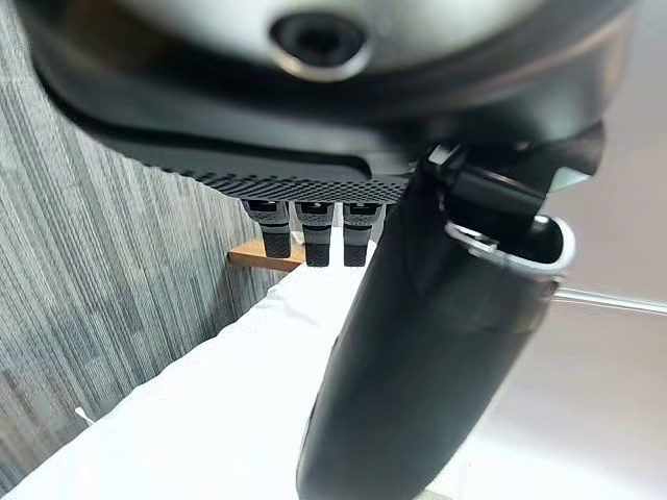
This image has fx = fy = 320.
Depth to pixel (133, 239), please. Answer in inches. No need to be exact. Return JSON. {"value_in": 30}
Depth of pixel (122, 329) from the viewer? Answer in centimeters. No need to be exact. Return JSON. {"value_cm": 77}
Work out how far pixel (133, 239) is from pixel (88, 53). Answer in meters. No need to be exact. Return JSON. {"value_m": 0.86}
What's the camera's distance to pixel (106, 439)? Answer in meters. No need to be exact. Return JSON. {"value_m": 0.37}
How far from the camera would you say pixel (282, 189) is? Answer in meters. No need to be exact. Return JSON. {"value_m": 0.08}
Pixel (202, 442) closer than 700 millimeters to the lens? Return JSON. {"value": true}
